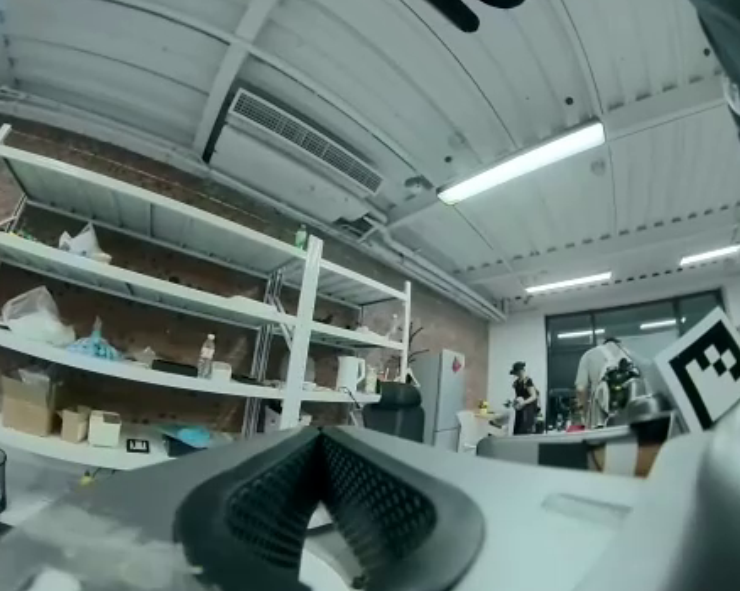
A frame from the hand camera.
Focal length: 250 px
[request] Out of the spot at <480, 421> and the spot at <337, 179>, which is closer in?
[reply] the spot at <337, 179>
[request] Can you tell if the spot at <208, 274> is closer to the camera than the spot at <328, 86>? Answer yes or no.
[reply] no
[request] Depth estimate for the spot at <218, 286>, please.
[reply] 158 cm
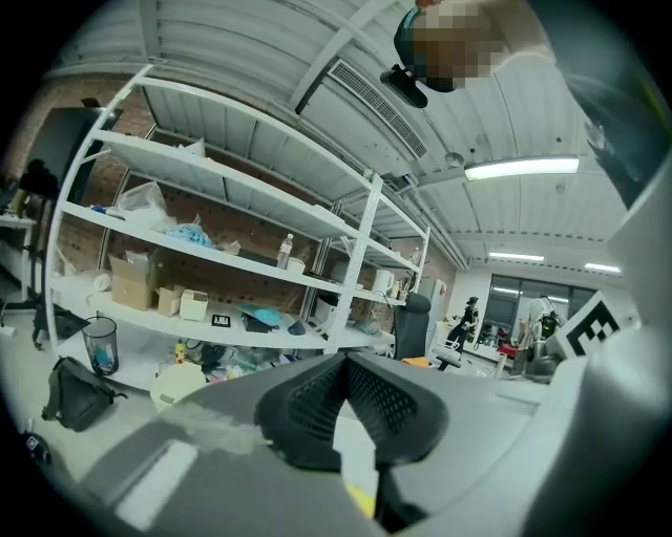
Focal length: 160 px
[request] Out of the spot at <280, 269> and the spot at <363, 165>, which is closer in?
[reply] the spot at <280, 269>
[request] Can you tell if the spot at <329, 298> is closer to the camera than the spot at <254, 251>? Answer yes or no.
[reply] no
[request] Depth estimate for the spot at <265, 214>, please.
[reply] 120 cm
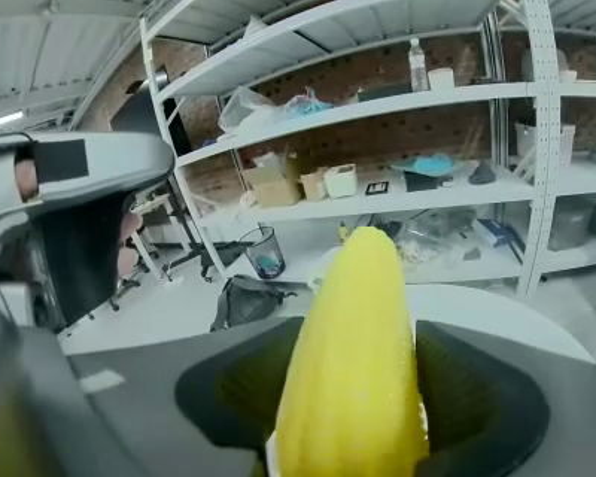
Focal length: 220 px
[request] Out of the spot at <484, 224> and the spot at <319, 76>, which is closer in?
[reply] the spot at <484, 224>
[request] Can you tell if the spot at <219, 297> is closer to the camera than the spot at <438, 45>? Answer yes or no.
[reply] no
[request] Depth estimate for the spot at <158, 245>, please.
[reply] 325 cm
